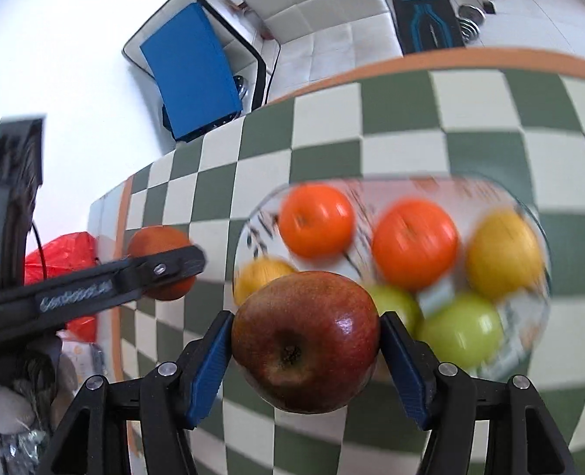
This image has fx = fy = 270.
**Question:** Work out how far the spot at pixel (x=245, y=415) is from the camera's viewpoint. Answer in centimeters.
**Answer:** 26.2

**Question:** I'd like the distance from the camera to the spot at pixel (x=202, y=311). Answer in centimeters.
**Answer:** 31.7

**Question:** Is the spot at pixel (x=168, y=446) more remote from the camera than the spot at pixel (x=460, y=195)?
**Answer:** nope

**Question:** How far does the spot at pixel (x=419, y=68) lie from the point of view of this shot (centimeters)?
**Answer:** 21.8

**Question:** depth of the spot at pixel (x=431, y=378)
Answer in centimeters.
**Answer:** 6.2

